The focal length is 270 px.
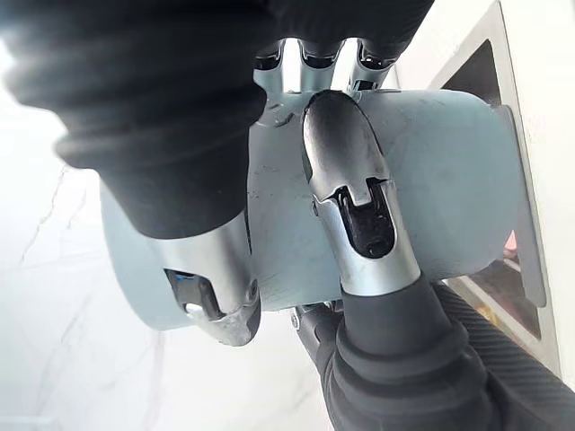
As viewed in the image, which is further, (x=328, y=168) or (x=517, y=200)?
(x=517, y=200)

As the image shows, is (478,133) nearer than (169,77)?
No

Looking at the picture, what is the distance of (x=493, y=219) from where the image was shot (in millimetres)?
98

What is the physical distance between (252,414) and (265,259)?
0.80 metres

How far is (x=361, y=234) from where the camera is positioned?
0.221 ft

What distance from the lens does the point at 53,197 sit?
2.315ft

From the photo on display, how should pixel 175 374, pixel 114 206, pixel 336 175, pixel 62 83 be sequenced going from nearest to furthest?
pixel 62 83
pixel 336 175
pixel 114 206
pixel 175 374

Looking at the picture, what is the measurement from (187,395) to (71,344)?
1.129ft

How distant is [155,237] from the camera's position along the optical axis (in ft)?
0.20

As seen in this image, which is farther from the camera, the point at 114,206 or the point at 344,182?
the point at 114,206

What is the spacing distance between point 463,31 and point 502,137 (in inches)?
12.59

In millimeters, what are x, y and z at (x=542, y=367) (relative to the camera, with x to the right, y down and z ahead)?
(89, 48, 90)

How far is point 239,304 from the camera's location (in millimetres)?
75

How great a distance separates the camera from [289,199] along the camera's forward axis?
0.281 ft

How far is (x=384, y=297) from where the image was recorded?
7.6cm

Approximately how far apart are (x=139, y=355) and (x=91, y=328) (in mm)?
149

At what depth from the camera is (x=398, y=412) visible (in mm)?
80

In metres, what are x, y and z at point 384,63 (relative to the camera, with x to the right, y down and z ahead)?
(0.043, -0.068, 0.112)

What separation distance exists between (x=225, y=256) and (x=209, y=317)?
2.0 centimetres

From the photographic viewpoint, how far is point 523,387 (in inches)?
3.30

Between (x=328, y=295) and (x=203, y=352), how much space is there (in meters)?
0.72

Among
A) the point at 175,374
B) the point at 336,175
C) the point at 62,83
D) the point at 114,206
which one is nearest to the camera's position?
the point at 62,83

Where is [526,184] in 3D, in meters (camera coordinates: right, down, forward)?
(0.244, -0.041, 0.268)
